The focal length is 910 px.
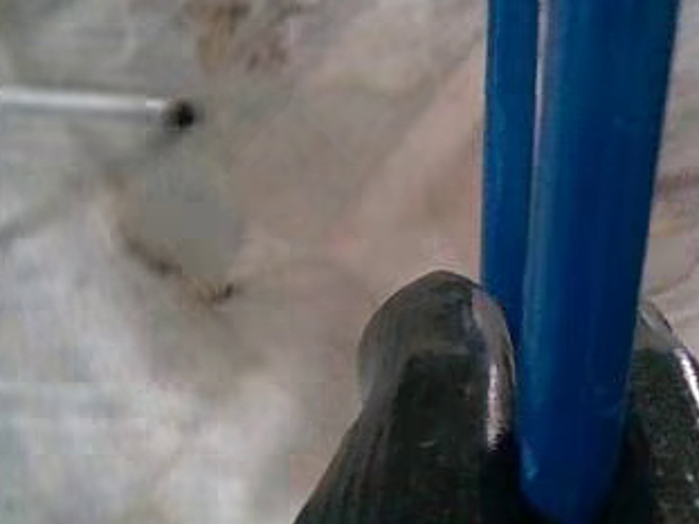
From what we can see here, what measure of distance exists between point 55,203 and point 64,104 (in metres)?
0.108

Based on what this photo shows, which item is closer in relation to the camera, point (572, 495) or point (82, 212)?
point (572, 495)

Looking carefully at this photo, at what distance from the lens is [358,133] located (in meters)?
0.900

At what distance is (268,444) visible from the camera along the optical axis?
0.783 m

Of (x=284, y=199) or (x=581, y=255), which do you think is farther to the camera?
(x=284, y=199)

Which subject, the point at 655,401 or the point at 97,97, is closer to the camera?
the point at 655,401

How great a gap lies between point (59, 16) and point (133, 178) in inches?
8.44

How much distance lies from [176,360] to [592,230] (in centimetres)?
78.1

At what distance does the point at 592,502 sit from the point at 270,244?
80.0cm

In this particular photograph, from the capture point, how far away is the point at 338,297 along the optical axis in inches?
32.79

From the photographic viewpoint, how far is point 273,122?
0.908 metres

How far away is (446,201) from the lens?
0.867m

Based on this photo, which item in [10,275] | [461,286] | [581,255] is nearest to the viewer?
[581,255]

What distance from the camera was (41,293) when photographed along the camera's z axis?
2.767 feet

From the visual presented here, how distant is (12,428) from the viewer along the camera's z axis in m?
0.795

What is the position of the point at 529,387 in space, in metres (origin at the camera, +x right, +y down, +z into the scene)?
(0.012, 0.009, 0.061)

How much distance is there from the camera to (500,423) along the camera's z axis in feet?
0.206

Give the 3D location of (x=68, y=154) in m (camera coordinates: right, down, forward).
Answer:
(-0.267, -0.103, 0.899)

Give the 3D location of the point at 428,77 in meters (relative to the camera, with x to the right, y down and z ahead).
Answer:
(0.081, -0.188, 0.925)

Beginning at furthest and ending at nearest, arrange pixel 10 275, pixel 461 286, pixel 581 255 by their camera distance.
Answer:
pixel 10 275
pixel 461 286
pixel 581 255

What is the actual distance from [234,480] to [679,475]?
74.2cm

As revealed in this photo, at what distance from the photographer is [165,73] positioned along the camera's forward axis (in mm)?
936

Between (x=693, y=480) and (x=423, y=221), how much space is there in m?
0.805
